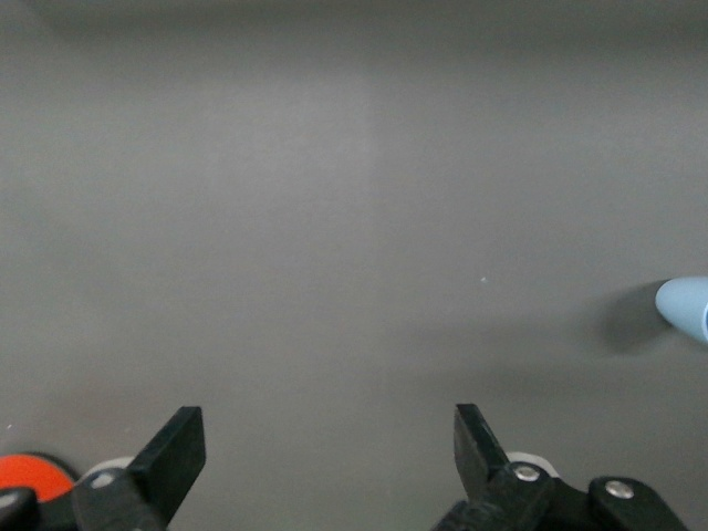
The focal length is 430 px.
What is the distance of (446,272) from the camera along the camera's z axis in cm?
55.7

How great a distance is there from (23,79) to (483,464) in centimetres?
73.1

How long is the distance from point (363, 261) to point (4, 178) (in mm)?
512

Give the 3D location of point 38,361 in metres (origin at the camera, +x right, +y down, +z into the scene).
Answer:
(-0.469, 0.134, 0.624)

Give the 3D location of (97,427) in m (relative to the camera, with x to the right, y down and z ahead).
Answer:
(-0.385, 0.233, 0.630)

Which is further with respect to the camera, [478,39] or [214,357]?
[214,357]

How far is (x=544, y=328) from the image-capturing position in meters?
0.556

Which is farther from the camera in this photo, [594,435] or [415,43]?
[594,435]

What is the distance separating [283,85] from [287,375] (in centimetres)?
38.4

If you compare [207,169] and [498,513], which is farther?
[207,169]

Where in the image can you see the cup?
[688, 309]

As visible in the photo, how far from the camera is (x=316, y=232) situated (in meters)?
0.565

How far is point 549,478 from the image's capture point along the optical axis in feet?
0.335

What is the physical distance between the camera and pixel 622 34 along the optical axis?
19.85 inches

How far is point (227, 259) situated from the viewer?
22.82 inches

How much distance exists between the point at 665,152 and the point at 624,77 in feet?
0.337

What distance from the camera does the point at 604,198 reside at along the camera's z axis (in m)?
0.530

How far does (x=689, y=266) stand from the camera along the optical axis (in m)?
0.532
